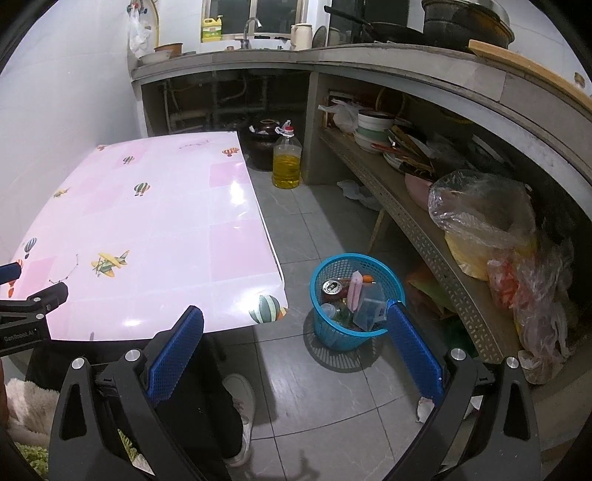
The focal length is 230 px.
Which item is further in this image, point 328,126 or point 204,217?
point 328,126

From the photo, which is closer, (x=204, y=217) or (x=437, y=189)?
(x=204, y=217)

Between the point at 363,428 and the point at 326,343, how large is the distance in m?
0.294

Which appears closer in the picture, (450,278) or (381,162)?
(450,278)

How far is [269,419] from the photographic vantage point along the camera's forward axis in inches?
18.95

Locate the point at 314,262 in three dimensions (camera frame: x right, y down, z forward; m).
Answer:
(0.087, 0.070, 0.894)

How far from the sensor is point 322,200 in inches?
47.54

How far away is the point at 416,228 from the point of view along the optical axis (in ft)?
1.702

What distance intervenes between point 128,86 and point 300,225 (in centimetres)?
123.0

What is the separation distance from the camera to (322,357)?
62.4cm

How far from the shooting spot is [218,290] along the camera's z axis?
0.218 metres

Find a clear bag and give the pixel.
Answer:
(368, 307)

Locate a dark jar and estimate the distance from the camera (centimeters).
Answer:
(265, 143), 125.0 centimeters

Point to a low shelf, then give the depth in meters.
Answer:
[426, 229], 0.499 meters

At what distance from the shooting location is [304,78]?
4.371ft

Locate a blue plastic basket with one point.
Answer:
(326, 329)

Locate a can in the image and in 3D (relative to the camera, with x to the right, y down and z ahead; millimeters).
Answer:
(330, 286), at (107, 116, 628)

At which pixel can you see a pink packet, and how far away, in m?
[354, 292], 0.558 m

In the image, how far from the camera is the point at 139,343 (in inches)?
6.68

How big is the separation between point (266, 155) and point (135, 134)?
842 mm

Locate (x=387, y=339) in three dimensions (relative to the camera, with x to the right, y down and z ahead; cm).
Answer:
(31.8, 31.7, 66.7)

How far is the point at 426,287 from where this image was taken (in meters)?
0.648

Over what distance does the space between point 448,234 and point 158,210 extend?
61.3 cm
